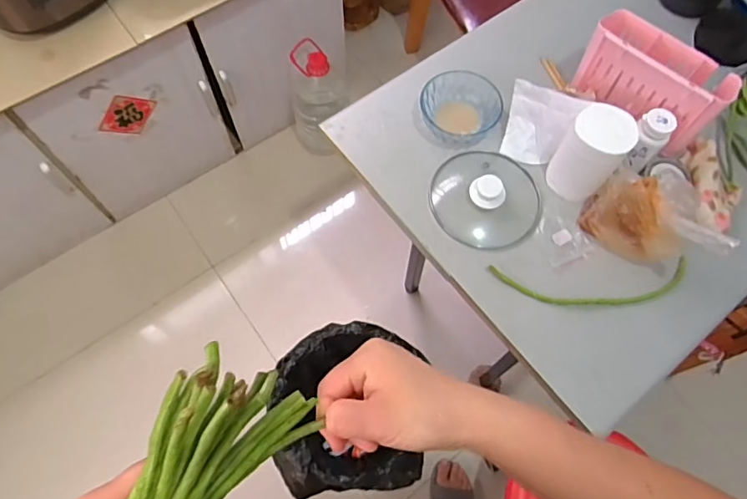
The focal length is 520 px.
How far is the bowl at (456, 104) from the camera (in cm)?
82.7
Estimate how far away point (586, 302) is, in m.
0.711
